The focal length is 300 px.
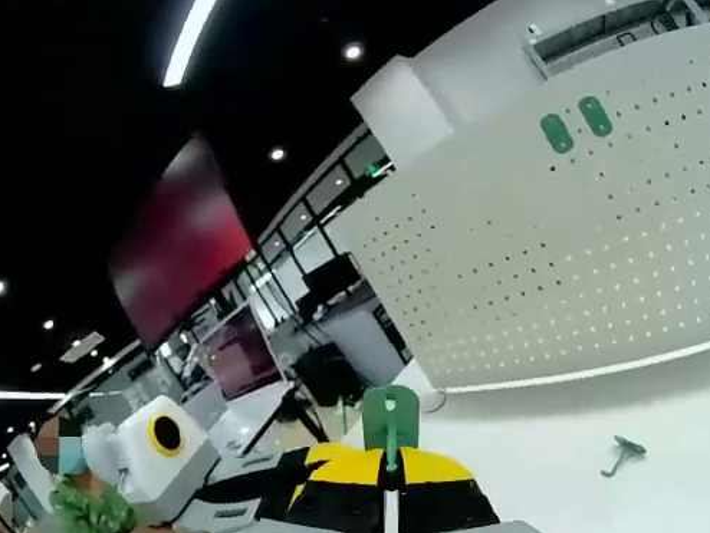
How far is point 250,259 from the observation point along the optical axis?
2.077ft

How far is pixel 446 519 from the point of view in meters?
0.051

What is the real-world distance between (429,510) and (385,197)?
0.413 meters

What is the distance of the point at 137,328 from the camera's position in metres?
0.786

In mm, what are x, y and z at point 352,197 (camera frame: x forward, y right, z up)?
(4224, -43, 977)

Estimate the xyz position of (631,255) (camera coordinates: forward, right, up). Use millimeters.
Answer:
(234, 303, 26)

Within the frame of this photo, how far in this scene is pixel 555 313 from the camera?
0.326 m

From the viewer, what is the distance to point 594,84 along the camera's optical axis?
19.6 centimetres

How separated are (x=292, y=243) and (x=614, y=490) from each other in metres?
5.606

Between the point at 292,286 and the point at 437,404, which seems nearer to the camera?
the point at 437,404

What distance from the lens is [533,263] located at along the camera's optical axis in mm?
326

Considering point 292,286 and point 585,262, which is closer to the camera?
point 585,262

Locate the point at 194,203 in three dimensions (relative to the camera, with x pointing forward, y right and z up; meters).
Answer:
(0.638, -0.379, 0.159)

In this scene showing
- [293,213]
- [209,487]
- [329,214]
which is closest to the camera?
[209,487]

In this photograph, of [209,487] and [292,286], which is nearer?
[209,487]

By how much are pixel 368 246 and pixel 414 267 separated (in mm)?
88

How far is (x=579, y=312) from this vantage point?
0.988ft

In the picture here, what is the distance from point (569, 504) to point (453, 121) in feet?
9.161

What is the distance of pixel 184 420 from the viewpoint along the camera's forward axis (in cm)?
16.4

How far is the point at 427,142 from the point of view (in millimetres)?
2497

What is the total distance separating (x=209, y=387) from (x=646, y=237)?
442.4 centimetres

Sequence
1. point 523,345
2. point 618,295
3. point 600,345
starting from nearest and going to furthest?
1. point 618,295
2. point 600,345
3. point 523,345

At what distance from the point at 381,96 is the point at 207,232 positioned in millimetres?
2571
